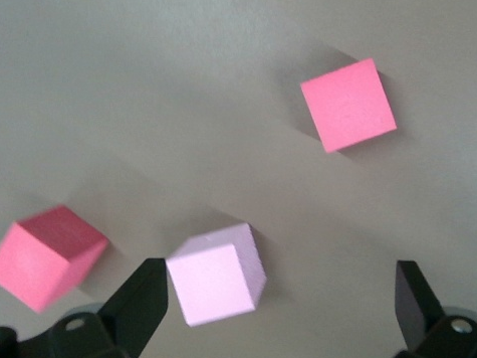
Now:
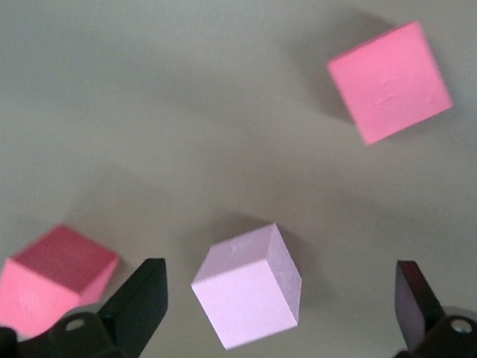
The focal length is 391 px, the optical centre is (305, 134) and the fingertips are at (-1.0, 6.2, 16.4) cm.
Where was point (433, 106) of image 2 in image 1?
[381, 126]
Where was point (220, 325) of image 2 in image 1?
[186, 300]
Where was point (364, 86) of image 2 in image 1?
[327, 105]
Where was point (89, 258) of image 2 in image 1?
[82, 235]
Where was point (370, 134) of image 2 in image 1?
[329, 144]
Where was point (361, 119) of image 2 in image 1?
[323, 130]
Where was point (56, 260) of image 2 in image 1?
[54, 232]
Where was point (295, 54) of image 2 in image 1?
[280, 79]
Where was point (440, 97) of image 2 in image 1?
[387, 119]
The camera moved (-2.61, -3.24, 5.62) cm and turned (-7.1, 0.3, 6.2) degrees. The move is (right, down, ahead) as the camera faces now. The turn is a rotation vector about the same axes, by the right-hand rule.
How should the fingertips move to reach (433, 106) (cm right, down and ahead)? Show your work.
Same point in image 1: (381, 126)
Lens distortion: small
With the camera's turn undone = (381, 126) rotated by (7.1, -0.3, -6.2) degrees = (376, 69)
Shift in x = 376 - 433 = -57 px
Pixels from centre = 376 - 305 = 71 px
Depth = (focal length * move right - pixels from centre * move ahead) / shift = (391 * (-2.61) - 71 * 5.62) / (-57) = (-1020.51 - 399.02) / (-57) = -1419.53 / (-57) = 24.9 cm
Right of the camera = (x - centre x) * depth / focal length = (433 - 305) * 24.9 / 391 = 8.2 cm
Down from the camera = (y - centre y) * depth / focal length = (106 - 134) * 24.9 / 391 = -1.8 cm
Offset = (right, down, depth) - fingertips = (8.2, -1.8, 24.9) - (-1.0, 6.2, 16.4) = (9.2, -8.0, 8.5) cm
If I closed now, would that point be between the fingertips? no
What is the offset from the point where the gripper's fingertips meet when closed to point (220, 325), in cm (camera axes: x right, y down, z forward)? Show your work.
Same point in image 1: (186, 300)
Lens distortion: small
With the camera's turn undone = (186, 300) rotated by (7.1, -0.3, -6.2) degrees = (204, 257)
Shift in y = 257 - 325 = -68 px
Pixels from centre = 257 - 134 = 123 px
Depth = (focal length * move down - pixels from centre * move ahead) / shift = (391 * (-3.24) - 123 * 5.62) / (-68) = (-1266.84 - 691.26) / (-68) = -1958.1 / (-68) = 28.8 cm
Right of the camera = (x - centre x) * depth / focal length = (220 - 305) * 28.8 / 391 = -6.3 cm
Down from the camera = (y - centre y) * depth / focal length = (325 - 134) * 28.8 / 391 = 14.1 cm
Offset = (right, down, depth) - fingertips = (-6.3, 14.1, 28.8) - (-1.0, 6.2, 16.4) = (-5.3, 7.9, 12.4) cm
If I closed now, would that point be between the fingertips? no
